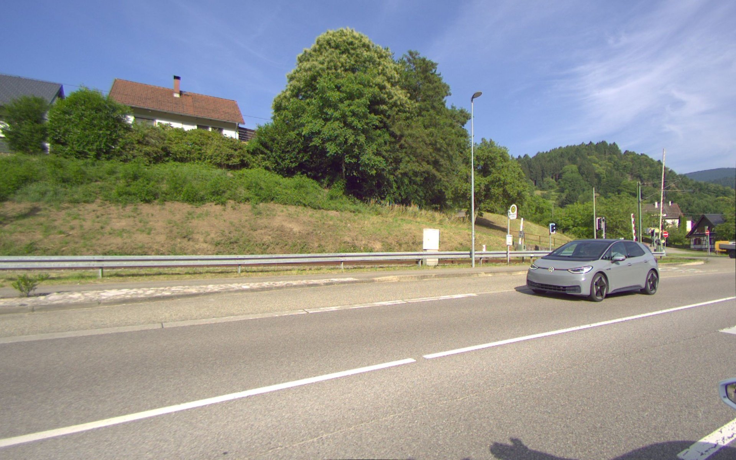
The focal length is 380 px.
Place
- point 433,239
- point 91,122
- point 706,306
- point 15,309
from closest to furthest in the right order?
point 15,309 → point 706,306 → point 433,239 → point 91,122

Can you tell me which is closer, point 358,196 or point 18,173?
point 18,173

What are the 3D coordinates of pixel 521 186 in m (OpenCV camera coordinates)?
(14.94, -4.39, 37.36)

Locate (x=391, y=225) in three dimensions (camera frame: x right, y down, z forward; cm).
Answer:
(162, -54, 2892)

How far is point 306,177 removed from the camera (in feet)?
109

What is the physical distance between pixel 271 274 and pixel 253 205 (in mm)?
14188

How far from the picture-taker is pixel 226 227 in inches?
912

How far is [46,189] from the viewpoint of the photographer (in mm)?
21578

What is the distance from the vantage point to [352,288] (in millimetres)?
10253

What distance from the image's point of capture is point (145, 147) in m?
26.8

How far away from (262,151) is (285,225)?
9355mm

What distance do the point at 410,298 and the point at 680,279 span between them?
40.9ft

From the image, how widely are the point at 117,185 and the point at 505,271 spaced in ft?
74.6

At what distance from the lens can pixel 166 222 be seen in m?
22.1

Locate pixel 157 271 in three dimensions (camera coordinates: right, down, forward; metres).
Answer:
(-6.70, 1.19, 11.86)

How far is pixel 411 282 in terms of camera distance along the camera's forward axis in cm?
1180

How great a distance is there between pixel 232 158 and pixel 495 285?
23961mm

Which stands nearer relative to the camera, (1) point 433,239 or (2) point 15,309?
(2) point 15,309

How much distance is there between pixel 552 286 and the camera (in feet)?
36.2

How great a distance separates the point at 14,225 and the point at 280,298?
743 inches

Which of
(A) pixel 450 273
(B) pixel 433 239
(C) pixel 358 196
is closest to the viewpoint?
(A) pixel 450 273

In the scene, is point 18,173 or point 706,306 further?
point 18,173

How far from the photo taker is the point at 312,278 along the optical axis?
37.6 feet
